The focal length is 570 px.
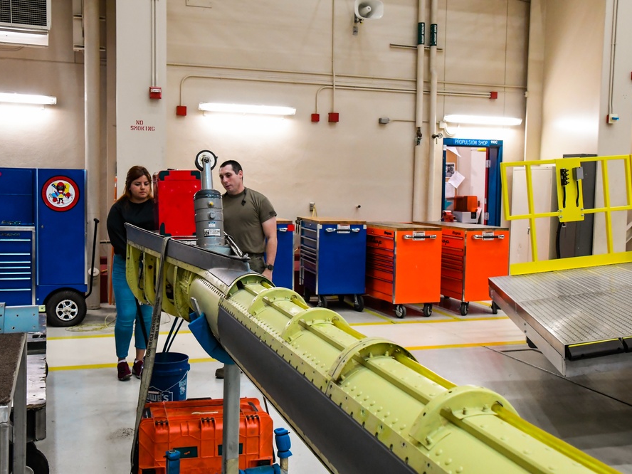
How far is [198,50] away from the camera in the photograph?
7.80m

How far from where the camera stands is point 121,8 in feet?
20.6

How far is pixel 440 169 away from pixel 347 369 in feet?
26.6

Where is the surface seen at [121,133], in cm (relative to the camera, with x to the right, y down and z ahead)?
(-214, -114, 626)

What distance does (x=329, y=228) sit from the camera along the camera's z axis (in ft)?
23.3

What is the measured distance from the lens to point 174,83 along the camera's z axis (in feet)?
25.3

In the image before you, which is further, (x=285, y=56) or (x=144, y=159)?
(x=285, y=56)

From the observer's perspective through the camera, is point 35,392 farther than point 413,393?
Yes

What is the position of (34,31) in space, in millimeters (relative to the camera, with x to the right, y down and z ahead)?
(-2742, -2000, 5523)

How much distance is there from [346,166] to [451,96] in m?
2.07

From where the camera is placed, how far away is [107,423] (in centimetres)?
361

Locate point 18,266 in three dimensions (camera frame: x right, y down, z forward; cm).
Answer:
(-305, 30, 579)

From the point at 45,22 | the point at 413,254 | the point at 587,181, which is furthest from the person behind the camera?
the point at 587,181

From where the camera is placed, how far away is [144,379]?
2.66 m

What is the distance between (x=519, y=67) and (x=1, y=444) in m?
9.46

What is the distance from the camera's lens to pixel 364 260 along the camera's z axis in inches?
286

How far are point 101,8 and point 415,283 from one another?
544 centimetres

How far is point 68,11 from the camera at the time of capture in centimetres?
741

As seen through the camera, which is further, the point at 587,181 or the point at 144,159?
the point at 587,181

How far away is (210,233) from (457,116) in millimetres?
7290

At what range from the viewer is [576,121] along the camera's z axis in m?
8.60

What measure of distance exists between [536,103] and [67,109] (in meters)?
7.15

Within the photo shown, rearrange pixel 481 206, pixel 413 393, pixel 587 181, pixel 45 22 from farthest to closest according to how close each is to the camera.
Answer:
1. pixel 481 206
2. pixel 587 181
3. pixel 45 22
4. pixel 413 393
